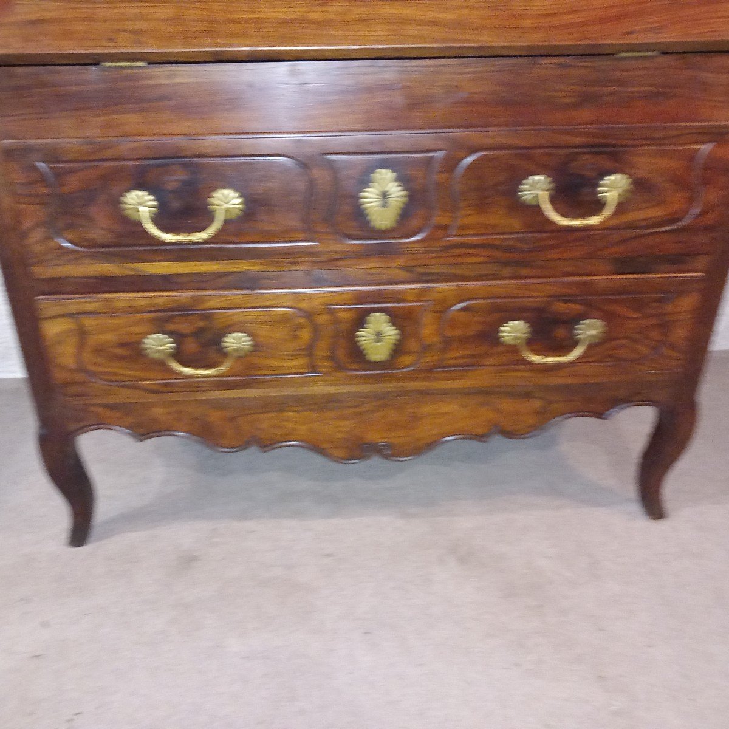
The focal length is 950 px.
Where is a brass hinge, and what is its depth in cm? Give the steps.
Position in the image: (123, 64)
Edge pixels: (99, 64), (148, 64)
Span in pixels = 148 - 99 = 49 px
Real span ≈ 5.7 cm
Distance = focal length * real span / span in pixels = 950 * 5.7 / 49 = 110.5 cm
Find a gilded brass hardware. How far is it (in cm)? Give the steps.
Position in the image: (150, 207)
Edge pixels: (121, 210), (241, 212)
Span in pixels = sqrt((241 - 121)^2 + (212 - 210)^2) = 120 px
Real span ≈ 14.9 cm
Distance = focal length * real span / span in pixels = 950 * 14.9 / 120 = 118.0 cm
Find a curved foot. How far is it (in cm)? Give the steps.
Position in the image: (69, 480)
Edge pixels: (53, 431), (85, 543)
Span in pixels = sqrt((85 - 53)^2 + (543 - 431)^2) = 116 px
Real span ≈ 17.4 cm
Distance = focal length * real span / span in pixels = 950 * 17.4 / 116 = 142.5 cm
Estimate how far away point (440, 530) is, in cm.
154.9
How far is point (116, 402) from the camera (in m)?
1.329
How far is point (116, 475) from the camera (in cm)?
168.3
